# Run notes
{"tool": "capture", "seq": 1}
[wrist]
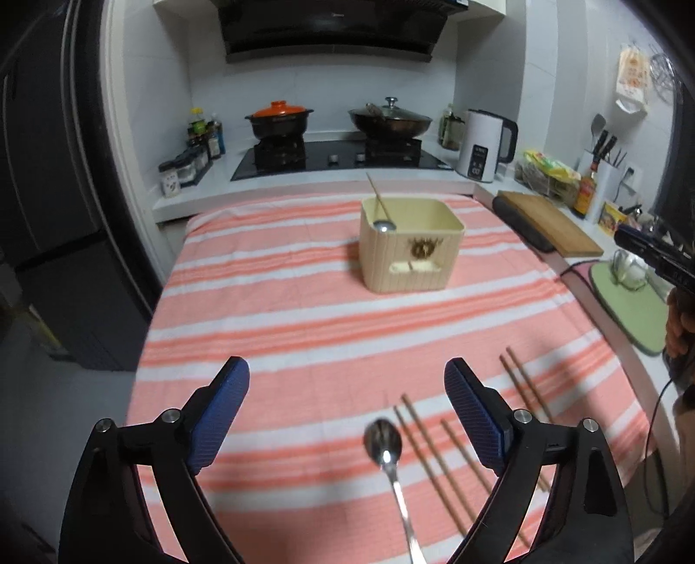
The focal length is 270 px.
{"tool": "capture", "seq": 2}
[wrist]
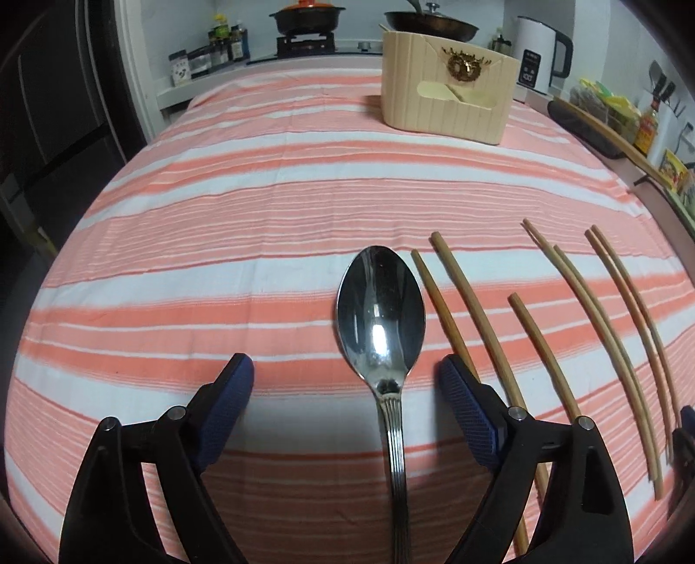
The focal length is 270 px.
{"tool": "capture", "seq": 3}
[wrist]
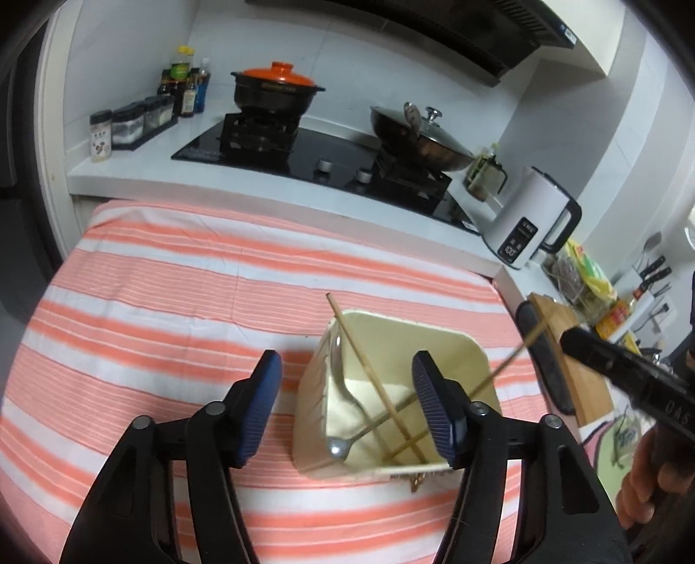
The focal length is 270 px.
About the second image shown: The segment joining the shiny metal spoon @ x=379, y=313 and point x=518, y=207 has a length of 6.8 inches.
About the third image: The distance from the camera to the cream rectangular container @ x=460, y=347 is 9.9 inches.
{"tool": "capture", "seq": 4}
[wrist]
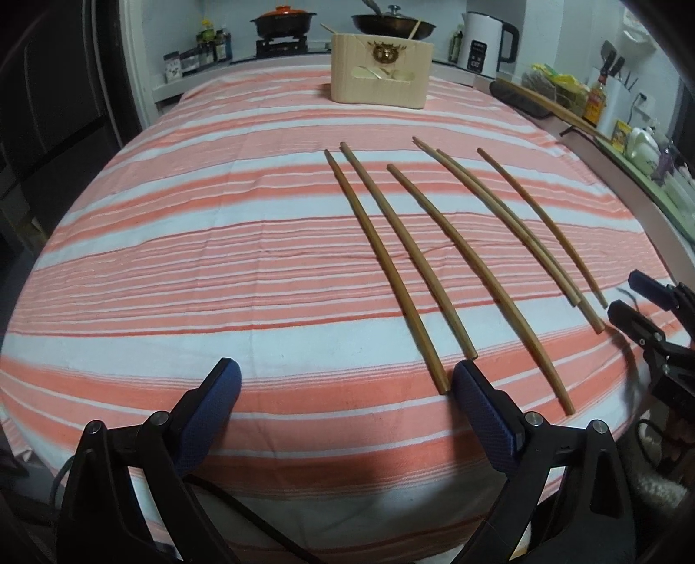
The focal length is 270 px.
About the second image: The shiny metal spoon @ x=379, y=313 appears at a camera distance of 4.5 inches.
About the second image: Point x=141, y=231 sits 7.0 inches from the camera.
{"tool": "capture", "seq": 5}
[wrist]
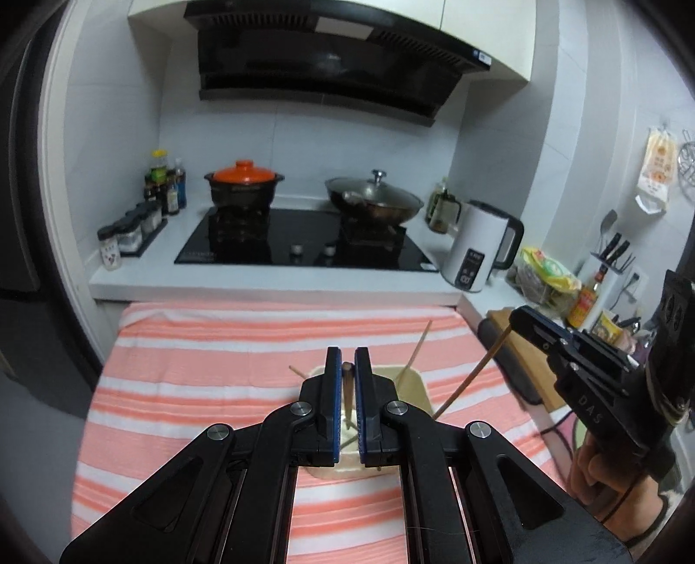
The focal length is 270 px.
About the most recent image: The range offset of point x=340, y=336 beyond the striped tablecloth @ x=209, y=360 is 4.9 inches.
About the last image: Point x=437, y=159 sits 41.6 inches from the camera.
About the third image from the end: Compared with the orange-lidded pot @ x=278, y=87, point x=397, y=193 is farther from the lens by 5.7 inches.
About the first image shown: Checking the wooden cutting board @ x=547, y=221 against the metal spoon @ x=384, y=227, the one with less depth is the metal spoon.
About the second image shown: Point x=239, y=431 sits 3.8 inches from the camera.
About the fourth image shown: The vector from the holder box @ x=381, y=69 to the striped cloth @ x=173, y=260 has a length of 15.6 inches.
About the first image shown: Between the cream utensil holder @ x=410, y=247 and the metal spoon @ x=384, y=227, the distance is 2.1 inches.
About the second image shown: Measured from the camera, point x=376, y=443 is 3.7 inches away.
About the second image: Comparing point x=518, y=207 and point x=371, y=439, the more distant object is point x=518, y=207.
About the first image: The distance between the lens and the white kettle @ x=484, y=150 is 27.5 inches.
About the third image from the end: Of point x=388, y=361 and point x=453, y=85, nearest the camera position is point x=388, y=361.
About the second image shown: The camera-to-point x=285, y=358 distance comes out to 4.6 inches.
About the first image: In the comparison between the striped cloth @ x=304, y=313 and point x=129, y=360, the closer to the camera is the striped cloth @ x=304, y=313.
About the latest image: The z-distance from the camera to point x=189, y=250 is 25.5 inches.
